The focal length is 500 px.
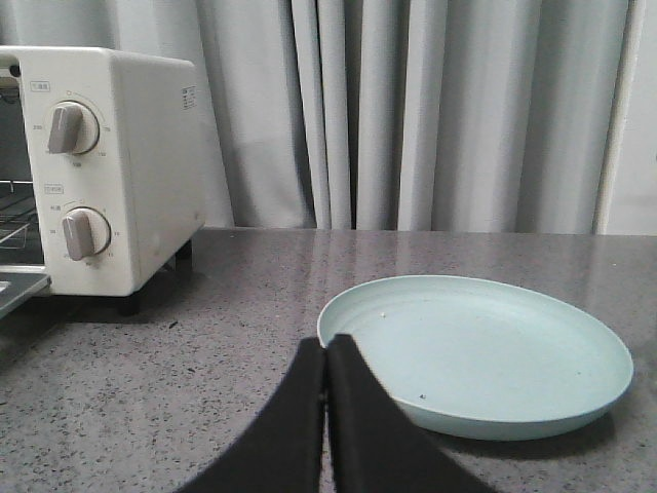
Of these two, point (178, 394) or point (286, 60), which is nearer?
point (178, 394)

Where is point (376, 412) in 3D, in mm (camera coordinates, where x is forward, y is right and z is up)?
(80, 7, -28)

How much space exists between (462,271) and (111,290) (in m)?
0.337

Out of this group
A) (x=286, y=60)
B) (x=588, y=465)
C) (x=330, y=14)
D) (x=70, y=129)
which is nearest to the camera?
(x=588, y=465)

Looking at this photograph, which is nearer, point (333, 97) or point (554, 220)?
point (333, 97)

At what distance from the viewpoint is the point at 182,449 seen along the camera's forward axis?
264mm

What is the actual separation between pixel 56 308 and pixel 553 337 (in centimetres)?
39.6

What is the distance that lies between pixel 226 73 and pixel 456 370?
0.509 meters

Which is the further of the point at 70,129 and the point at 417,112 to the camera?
the point at 417,112

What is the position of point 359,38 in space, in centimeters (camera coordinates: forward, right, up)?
(64.4, 3.5, 25.1)

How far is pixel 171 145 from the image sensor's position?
0.453 m

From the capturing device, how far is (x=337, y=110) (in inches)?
25.34

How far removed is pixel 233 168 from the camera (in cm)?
70.8

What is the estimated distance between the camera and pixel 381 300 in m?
0.414

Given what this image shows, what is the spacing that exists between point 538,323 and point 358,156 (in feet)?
1.172

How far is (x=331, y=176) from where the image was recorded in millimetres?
668

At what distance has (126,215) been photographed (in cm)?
36.7

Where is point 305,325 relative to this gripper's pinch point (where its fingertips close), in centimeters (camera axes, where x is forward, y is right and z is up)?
(28.5, -2.2, -4.0)

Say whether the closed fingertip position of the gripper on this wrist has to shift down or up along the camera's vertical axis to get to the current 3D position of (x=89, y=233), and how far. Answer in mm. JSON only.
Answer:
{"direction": "up", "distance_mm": 33}

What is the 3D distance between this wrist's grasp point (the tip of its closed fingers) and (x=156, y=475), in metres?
0.177

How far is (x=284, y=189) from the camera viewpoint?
698 millimetres

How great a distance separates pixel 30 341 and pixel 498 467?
1.072ft

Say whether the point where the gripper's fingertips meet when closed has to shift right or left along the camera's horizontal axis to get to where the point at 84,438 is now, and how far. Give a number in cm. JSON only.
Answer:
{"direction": "left", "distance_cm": 13.3}

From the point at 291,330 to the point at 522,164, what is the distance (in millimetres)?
450

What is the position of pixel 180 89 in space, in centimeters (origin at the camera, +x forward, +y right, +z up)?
(47.3, -14.3, 13.7)

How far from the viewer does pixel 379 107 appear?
0.650 m

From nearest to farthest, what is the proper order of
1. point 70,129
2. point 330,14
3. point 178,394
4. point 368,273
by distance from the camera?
1. point 178,394
2. point 70,129
3. point 368,273
4. point 330,14
